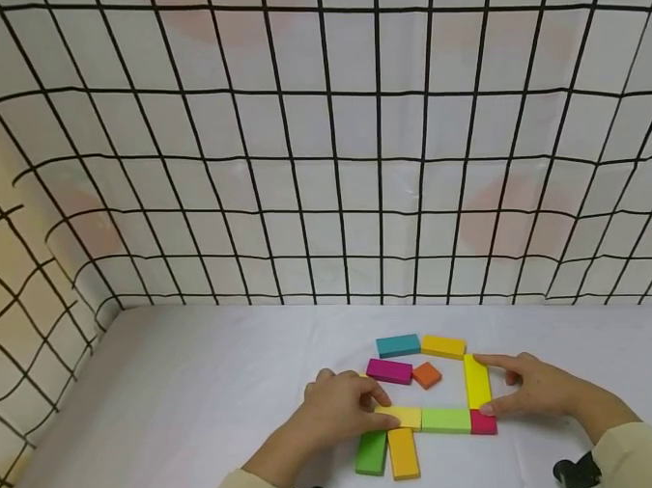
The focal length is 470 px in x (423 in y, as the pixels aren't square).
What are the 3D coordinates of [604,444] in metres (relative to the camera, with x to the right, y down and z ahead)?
(0.264, 0.212, 0.402)

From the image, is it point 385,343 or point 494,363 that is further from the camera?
point 385,343

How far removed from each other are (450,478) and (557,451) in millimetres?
137

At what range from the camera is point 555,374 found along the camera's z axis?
502 millimetres

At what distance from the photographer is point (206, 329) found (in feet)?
2.37

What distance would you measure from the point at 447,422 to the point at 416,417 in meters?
0.04

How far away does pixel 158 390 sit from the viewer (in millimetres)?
642

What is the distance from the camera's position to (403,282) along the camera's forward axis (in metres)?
0.69

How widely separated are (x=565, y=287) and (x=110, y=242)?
65.8 centimetres

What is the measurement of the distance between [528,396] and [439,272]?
0.23 meters

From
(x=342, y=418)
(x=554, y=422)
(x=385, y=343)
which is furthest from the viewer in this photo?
(x=385, y=343)

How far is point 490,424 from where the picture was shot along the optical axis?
1.765ft

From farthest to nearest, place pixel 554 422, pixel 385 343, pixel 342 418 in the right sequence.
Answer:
pixel 385 343, pixel 554 422, pixel 342 418

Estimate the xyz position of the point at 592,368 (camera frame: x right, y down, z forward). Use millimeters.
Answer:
(354, 183, 572)

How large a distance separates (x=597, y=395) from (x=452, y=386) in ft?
0.61

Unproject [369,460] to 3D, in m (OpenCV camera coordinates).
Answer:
(0.049, 0.276, 0.517)

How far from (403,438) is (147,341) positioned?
1.328 ft

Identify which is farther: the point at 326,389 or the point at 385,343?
the point at 385,343

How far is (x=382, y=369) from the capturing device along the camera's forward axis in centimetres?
61.5

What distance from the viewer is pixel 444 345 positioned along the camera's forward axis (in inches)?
25.07

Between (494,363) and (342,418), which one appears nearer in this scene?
(342,418)

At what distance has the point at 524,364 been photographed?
1.799 ft

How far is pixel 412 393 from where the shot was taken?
1.913 feet
